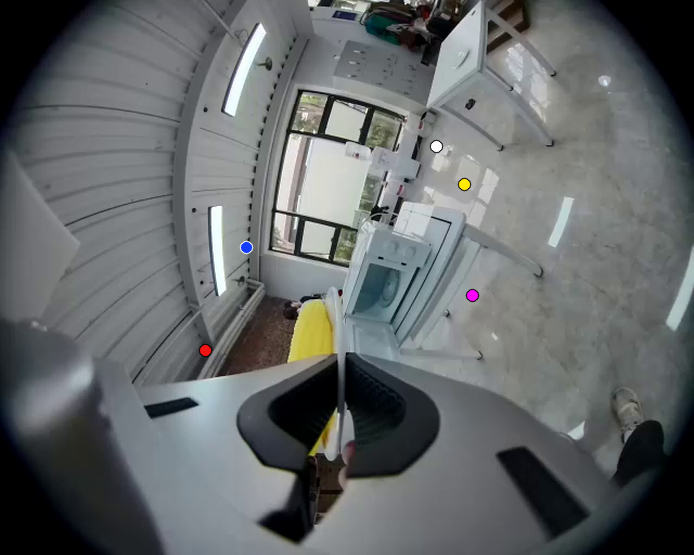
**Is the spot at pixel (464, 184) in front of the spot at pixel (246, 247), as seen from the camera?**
yes

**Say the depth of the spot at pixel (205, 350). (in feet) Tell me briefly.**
Approximately 7.1 feet.

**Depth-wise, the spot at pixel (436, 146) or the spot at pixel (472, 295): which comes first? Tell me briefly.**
The spot at pixel (472, 295), I think.

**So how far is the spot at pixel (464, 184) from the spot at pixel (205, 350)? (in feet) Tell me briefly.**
Approximately 14.5 feet.

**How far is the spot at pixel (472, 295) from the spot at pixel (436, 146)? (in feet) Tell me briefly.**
About 7.6 feet, straight-line.

